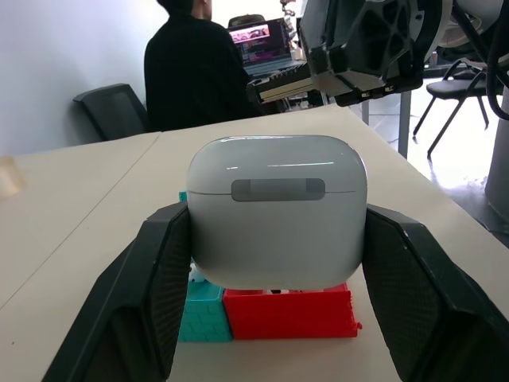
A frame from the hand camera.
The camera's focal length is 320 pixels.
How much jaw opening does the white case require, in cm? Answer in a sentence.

It measures about 5 cm.

